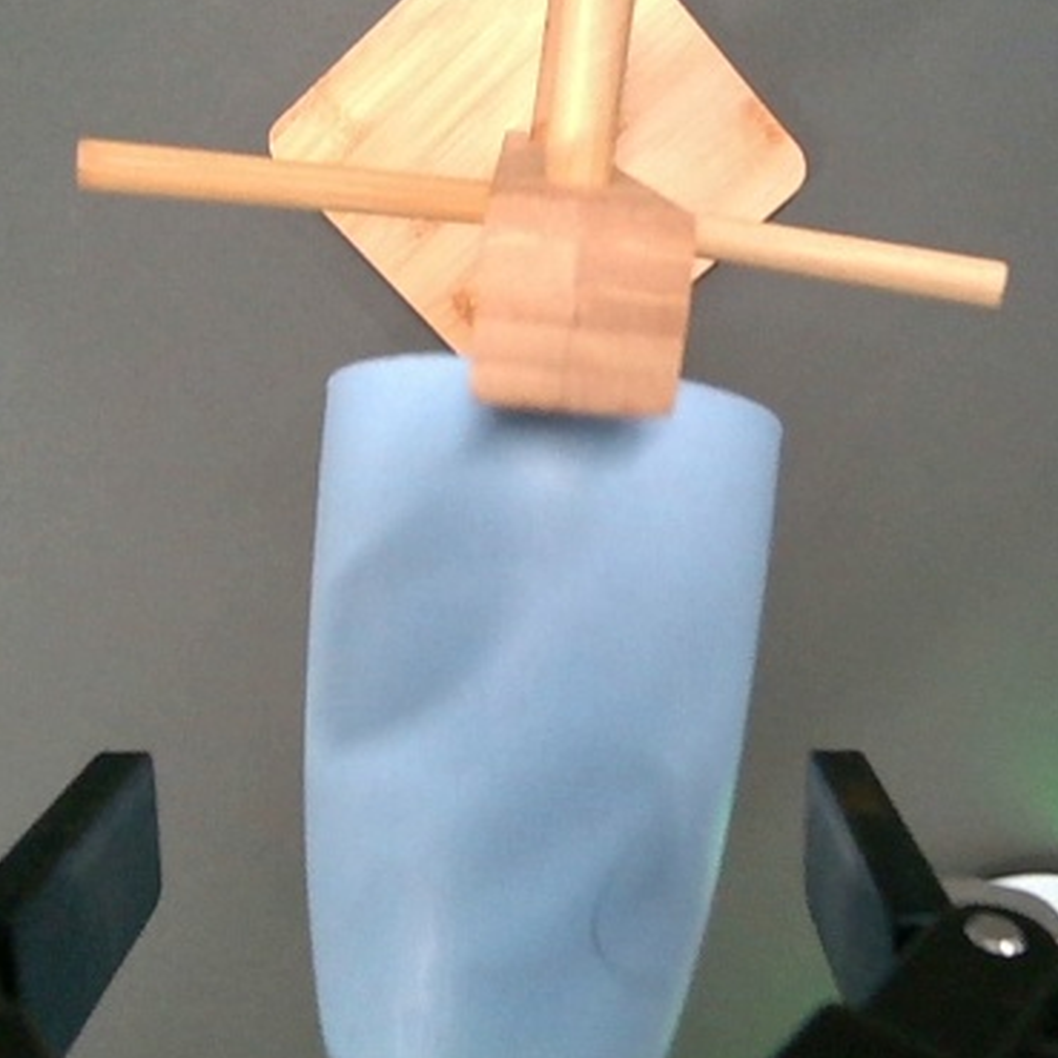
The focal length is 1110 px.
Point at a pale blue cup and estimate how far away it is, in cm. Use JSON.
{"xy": [534, 626], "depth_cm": 14.9}
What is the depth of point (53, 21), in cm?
43.3
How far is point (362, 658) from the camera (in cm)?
15.8
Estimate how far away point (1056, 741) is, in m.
0.528
